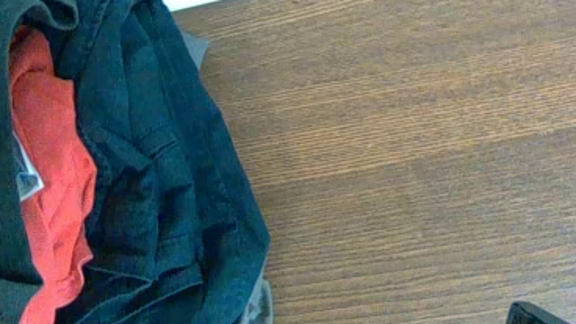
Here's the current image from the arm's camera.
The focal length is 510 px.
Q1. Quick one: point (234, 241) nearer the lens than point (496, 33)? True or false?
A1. True.

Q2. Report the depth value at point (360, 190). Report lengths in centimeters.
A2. 34.7 cm.

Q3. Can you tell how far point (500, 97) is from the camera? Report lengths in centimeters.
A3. 35.3 cm.

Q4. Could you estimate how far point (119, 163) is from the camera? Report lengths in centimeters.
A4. 29.3 cm.

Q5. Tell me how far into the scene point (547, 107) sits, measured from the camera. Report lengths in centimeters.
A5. 34.9 cm.

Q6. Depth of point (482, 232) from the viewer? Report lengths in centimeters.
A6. 33.6 cm.

